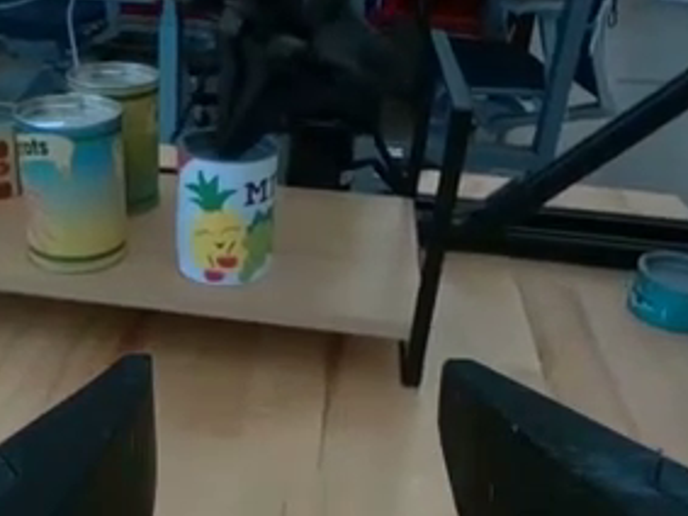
Operator: What is the depth value of the shelf at (314, 271)?
[A] 846 millimeters [B] 531 millimeters
Robot: [B] 531 millimeters
Operator: Camera-to-pineapple-labelled can at (227, 217) range?
[A] 221 millimeters [B] 475 millimeters [C] 1021 millimeters [D] 2197 millimeters
Robot: [B] 475 millimeters
Operator: how far is it the shelf at (314, 271) to the pineapple-labelled can at (227, 217)
[A] 83 millimeters [B] 118 millimeters
Robot: [A] 83 millimeters
